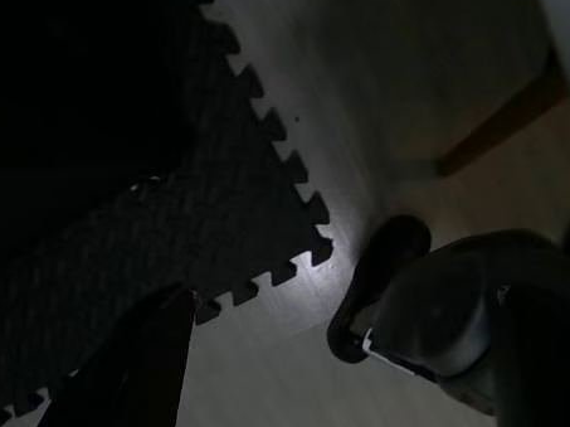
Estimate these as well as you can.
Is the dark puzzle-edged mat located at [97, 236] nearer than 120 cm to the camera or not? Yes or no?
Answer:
Yes.
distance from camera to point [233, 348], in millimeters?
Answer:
I'd estimate 632 mm.
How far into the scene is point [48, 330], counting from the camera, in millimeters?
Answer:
That's 646 mm.
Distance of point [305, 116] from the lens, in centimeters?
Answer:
Close to 59.6 cm.
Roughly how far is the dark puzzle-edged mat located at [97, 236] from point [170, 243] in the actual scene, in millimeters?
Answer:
Straight line: 87 mm.
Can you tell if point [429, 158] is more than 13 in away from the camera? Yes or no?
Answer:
Yes.
